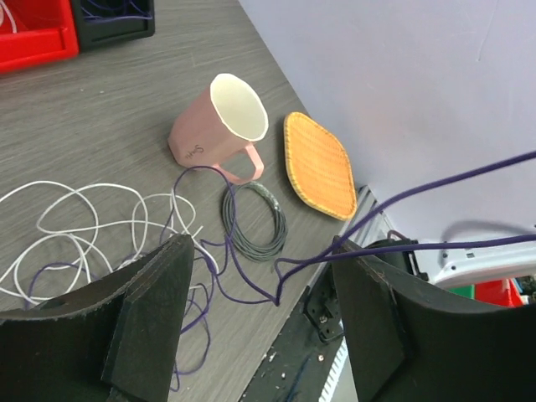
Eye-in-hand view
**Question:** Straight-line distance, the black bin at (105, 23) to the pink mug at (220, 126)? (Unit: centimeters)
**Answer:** 17.6 cm.

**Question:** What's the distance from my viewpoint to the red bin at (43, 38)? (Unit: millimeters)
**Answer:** 306 mm.

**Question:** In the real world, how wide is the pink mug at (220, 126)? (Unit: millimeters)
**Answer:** 91 mm.

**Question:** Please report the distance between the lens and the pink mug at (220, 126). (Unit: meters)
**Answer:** 0.340 m.

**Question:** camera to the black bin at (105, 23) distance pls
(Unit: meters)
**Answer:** 0.357 m.

